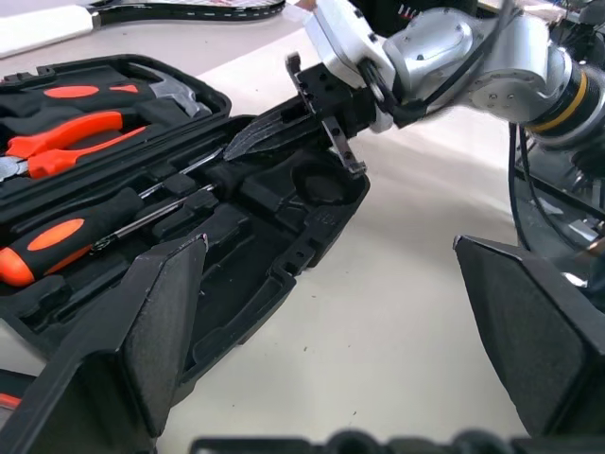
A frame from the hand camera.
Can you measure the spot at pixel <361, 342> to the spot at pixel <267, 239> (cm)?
Somewhere around 9 cm.

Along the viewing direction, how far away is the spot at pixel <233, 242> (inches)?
Roughly 9 in from the viewpoint.

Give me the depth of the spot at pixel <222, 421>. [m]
Around 0.17 m.

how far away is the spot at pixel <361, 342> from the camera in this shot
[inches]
The camera is 9 in from the spot at pixel <361, 342>.

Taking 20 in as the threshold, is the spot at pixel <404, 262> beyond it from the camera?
No.

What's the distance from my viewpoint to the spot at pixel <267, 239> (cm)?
Around 25 cm.

